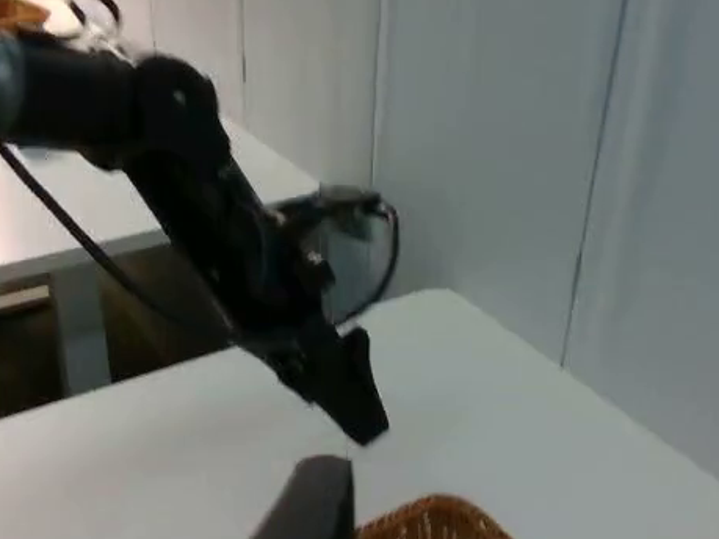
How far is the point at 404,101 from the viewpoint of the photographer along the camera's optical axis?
3.777 ft

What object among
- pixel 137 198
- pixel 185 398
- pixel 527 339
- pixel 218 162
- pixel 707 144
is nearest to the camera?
pixel 218 162

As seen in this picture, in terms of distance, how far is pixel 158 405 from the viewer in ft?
3.056

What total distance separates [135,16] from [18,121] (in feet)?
5.051

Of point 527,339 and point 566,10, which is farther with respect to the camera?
point 527,339

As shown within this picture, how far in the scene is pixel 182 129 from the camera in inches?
20.36

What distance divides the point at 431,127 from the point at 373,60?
0.437 ft

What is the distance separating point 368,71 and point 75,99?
75.5cm

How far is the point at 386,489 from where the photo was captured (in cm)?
83.9

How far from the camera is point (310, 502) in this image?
0.328 feet

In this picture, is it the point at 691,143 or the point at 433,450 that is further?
the point at 433,450

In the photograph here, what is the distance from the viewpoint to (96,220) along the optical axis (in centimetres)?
127.2

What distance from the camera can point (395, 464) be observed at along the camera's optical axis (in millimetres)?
867

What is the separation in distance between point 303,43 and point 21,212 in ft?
1.450

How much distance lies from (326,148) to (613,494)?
2.282 ft

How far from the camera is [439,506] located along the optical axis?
742 mm

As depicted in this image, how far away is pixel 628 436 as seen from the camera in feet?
2.998

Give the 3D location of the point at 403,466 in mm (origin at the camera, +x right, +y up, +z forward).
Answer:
(40, -179, 867)

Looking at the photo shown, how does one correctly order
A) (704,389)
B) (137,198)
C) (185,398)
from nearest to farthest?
(704,389), (185,398), (137,198)

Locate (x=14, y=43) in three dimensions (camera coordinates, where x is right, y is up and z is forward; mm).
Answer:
(-164, 108, 465)

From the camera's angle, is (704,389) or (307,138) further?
(307,138)

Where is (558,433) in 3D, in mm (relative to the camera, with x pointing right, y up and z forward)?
(191, -158, 913)

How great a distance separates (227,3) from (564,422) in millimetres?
923
